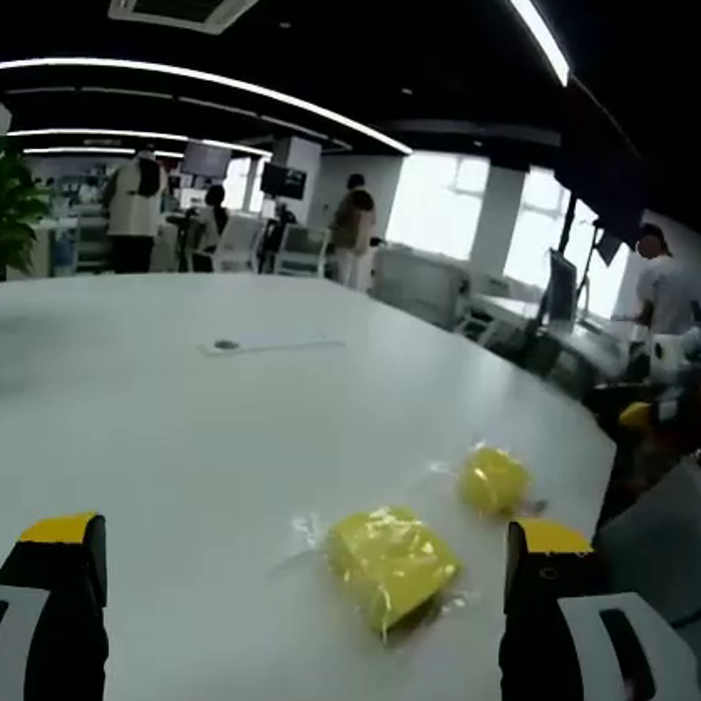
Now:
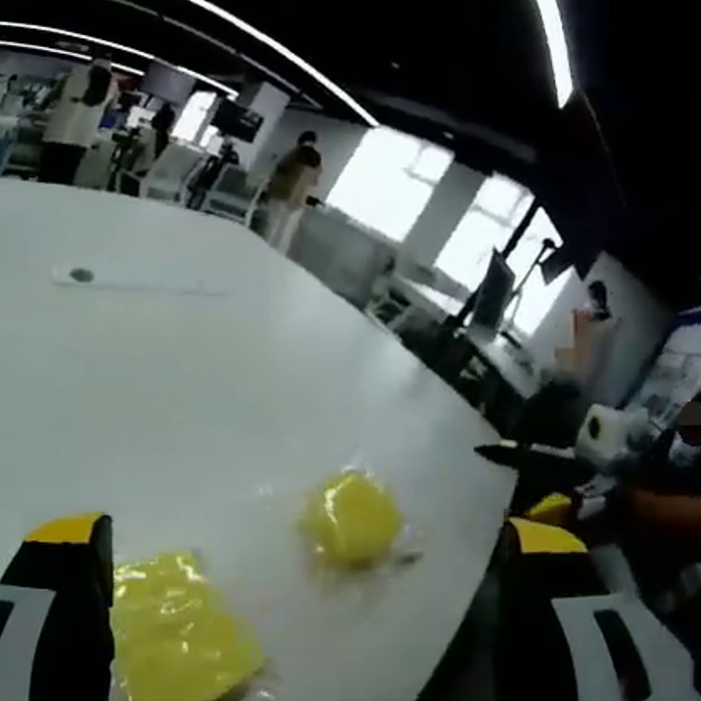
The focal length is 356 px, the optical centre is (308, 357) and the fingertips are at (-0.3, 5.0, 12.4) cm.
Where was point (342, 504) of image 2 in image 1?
[486, 469]
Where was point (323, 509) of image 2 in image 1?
[475, 474]
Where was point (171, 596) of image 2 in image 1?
[398, 526]
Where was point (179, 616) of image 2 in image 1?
[406, 538]
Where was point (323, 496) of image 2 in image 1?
[471, 466]
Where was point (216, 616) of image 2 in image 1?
[428, 535]
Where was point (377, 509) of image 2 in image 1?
[511, 470]
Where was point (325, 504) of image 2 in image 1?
[475, 470]
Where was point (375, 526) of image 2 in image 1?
[511, 477]
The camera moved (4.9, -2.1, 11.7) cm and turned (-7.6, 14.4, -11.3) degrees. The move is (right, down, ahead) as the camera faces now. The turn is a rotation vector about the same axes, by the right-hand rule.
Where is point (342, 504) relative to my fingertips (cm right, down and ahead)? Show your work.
In image 1: (486, 469)
Lens distortion: too large to triangulate
Depth by eye ~ 26.0 cm
Right of the camera ~ 2.7 cm
Down from the camera ~ 11.5 cm
From the fingertips = (right, down, depth) - fingertips = (2.7, 11.5, 26.0) - (-0.3, 5.0, 12.4) = (3.0, 6.5, 13.6) cm
If I closed now, would that point be between the fingertips? no
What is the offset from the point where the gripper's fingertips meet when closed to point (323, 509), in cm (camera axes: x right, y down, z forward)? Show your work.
In image 1: (475, 474)
Lens distortion: too large to triangulate
Depth by eye ~ 25.4 cm
Right of the camera ~ 1.2 cm
Down from the camera ~ 11.6 cm
From the fingertips = (right, down, depth) - fingertips = (1.2, 11.6, 25.4) - (-0.3, 5.0, 12.4) = (1.5, 6.6, 13.0) cm
If I closed now, would that point be between the fingertips? no
